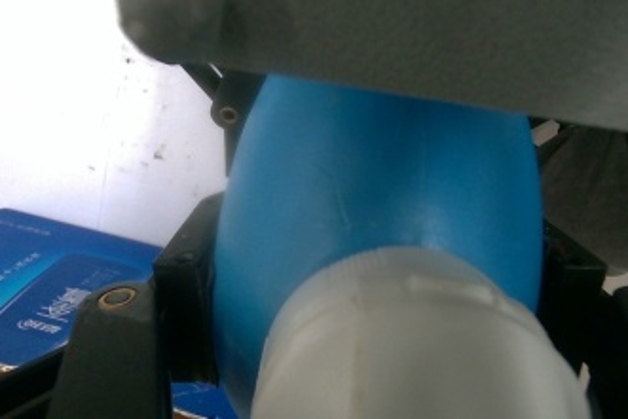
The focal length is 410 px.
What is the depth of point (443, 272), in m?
0.057
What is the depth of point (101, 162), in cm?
34.0
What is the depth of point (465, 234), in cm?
6.7
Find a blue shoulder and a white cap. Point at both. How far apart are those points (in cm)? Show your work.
Blue shoulder: at (369, 181), depth ≈ 6.6 cm
White cap: at (416, 344), depth ≈ 4.7 cm
Gap in the image plane ≈ 2.0 cm
Depth gap = 6.6 - 4.7 = 1.9 cm
Distance = √(gap in the image plane² + depth gap²) = √(2.0² + 1.9²) = 2.8 cm
